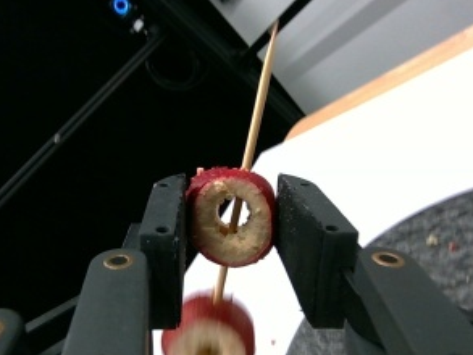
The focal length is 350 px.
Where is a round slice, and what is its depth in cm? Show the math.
Pixel: (209, 347)
Opposite edges: (163, 334), (252, 334)
Apparent span = 252 - 163 = 89 px
Real span ≈ 2.8 cm
Depth = focal length · real span / apparent span = 350 · 2.8 / 89 = 11.0 cm
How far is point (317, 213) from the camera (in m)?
0.08
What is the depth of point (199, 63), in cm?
154.3
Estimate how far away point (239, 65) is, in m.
1.50
